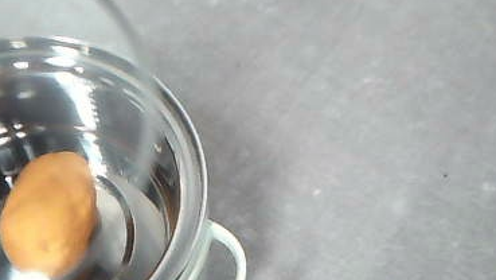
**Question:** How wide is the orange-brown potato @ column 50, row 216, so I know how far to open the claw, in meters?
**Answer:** 0.064 meters

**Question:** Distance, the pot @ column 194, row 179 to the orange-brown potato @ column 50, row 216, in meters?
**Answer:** 0.100 meters

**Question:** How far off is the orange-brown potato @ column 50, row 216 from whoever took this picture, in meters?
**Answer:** 0.404 meters

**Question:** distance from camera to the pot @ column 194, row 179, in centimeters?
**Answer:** 39.2 centimeters

